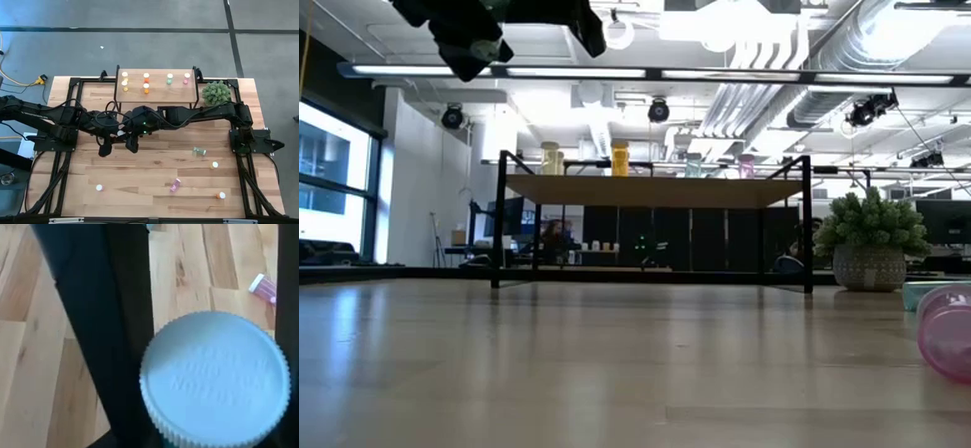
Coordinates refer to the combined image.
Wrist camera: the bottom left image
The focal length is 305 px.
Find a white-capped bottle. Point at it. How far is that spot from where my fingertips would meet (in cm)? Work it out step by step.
Where the fingertips would meet: pixel (200, 405), depth ≈ 11.0 cm
White-capped bottle: pixel (214, 394), depth ≈ 6.1 cm
Forward = object depth - fingertip depth = 6.1 - 11.0 = -4.9 cm
Right of the fingertips ≈ -0.2 cm
Down from the fingertips ≈ -1.0 cm
Distance = √(forward² + right² + down²) = √((-4.9)² + (-0.2)² + (-1.0)²) = 5.0 cm
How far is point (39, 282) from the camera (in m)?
0.372
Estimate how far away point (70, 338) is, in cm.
34.2
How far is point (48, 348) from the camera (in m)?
0.332
